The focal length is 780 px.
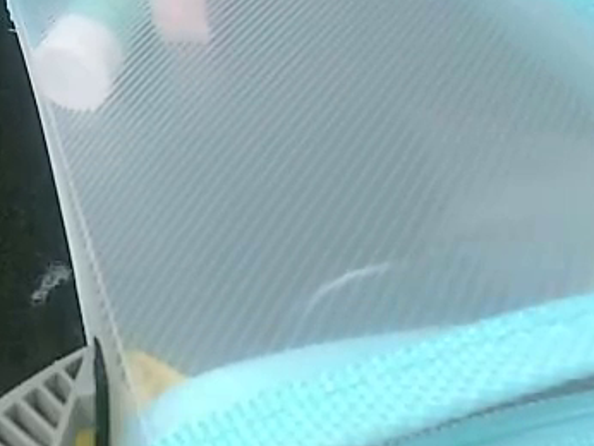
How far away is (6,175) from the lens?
0.26 meters

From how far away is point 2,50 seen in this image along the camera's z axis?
0.831 ft

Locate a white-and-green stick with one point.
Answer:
(95, 21)

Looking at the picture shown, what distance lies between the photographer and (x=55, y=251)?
0.855ft

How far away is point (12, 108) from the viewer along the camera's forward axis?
0.26 m
